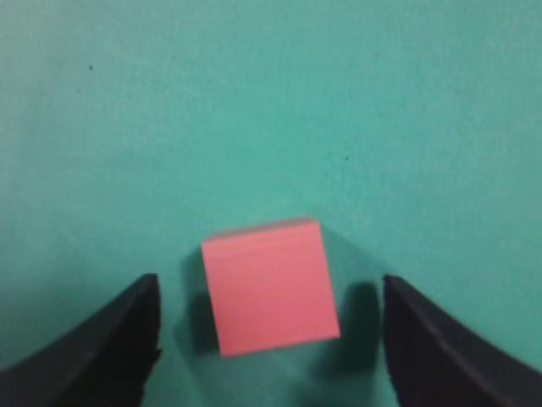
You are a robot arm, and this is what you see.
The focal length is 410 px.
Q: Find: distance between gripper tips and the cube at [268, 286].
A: 1.2 centimetres
